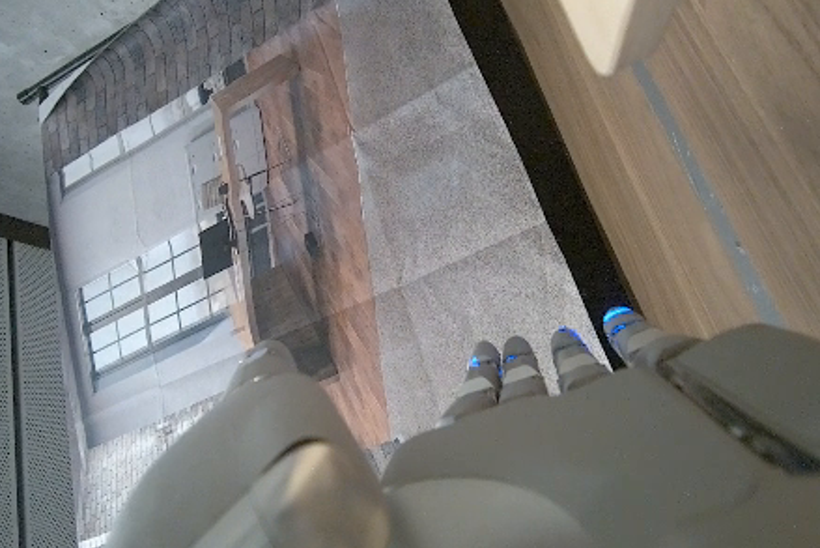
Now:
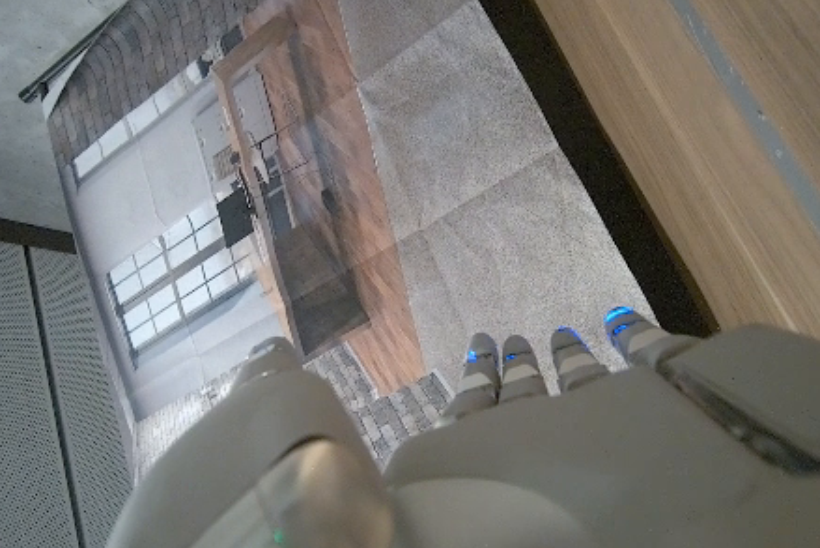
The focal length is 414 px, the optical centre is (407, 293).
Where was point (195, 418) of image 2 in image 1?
[148, 452]
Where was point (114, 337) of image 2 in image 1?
[78, 356]
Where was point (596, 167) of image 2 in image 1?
[582, 246]
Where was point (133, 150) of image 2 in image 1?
[123, 166]
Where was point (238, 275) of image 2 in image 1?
[211, 309]
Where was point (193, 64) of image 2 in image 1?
[193, 90]
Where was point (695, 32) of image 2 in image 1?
[679, 150]
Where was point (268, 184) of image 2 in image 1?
[253, 219]
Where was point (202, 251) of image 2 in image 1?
[178, 279]
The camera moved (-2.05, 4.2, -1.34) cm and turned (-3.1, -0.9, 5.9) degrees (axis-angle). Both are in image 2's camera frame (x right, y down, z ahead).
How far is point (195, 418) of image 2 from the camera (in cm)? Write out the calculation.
Same point in image 1: (148, 452)
Lens distortion: small, but non-square pixels can throw off triangulation
Estimated depth: about 63.9 cm
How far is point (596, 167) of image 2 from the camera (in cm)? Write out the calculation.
Same point in image 1: (582, 246)
Lens distortion: small, but non-square pixels can throw off triangulation
Estimated depth: about 52.2 cm
